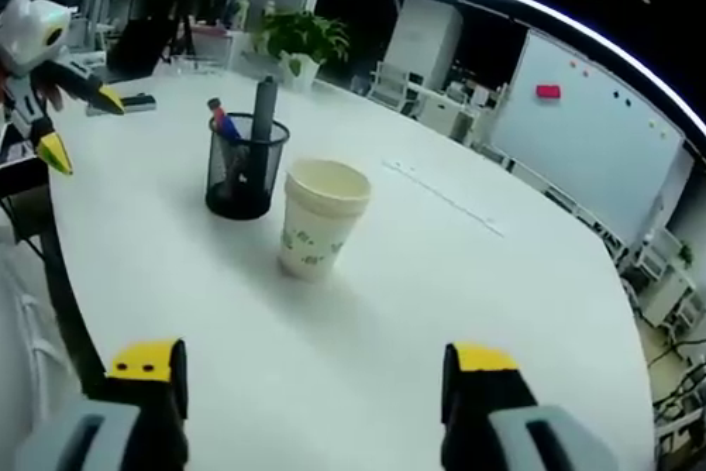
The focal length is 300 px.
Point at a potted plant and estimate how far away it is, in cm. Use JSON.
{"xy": [302, 40], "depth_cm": 91.4}
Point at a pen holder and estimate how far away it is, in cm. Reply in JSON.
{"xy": [243, 167], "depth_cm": 29.5}
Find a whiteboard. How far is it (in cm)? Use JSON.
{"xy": [555, 133], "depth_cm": 92.9}
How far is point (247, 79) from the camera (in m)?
1.040
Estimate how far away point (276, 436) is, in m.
0.146
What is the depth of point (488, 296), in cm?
32.1
